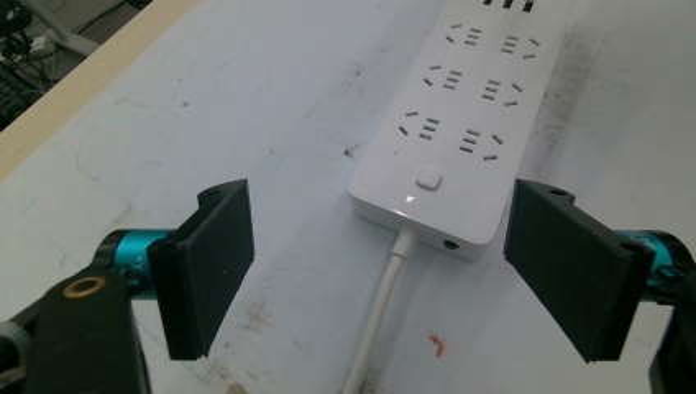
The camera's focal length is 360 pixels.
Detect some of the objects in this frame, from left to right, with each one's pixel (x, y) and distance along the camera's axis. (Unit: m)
- white power strip: [41, 48], 1.412 m
- white power strip: [444, 161], 0.207 m

